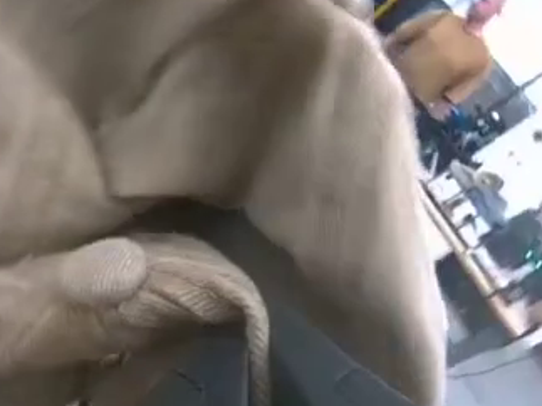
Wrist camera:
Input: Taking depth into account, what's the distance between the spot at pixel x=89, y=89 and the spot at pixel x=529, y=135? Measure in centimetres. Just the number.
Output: 311.1
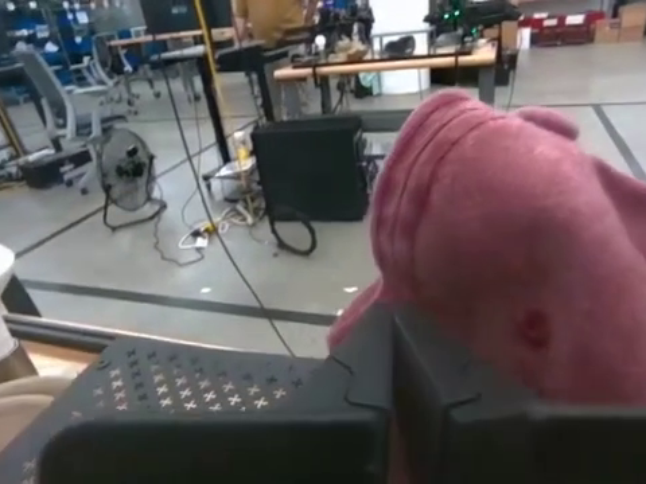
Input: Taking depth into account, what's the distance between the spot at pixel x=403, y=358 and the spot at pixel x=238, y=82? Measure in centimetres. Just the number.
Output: 465.9
